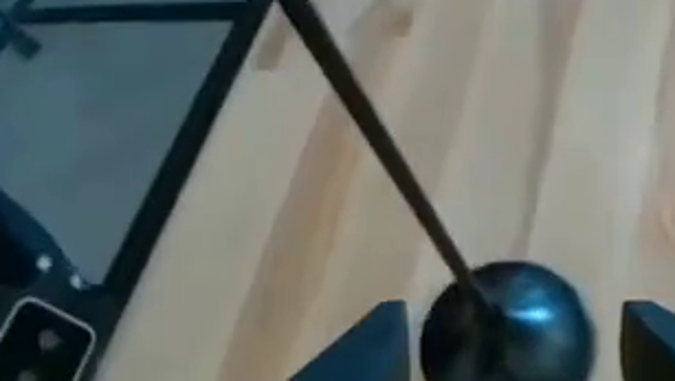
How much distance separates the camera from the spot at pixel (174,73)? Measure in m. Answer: ~1.85 meters.
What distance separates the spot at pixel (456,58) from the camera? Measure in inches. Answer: ~15 inches.
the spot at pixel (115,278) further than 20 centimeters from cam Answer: Yes.
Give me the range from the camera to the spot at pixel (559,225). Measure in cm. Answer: ~29 centimeters.
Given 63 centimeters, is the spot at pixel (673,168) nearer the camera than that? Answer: Yes.
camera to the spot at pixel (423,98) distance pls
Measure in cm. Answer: ~36 centimeters.
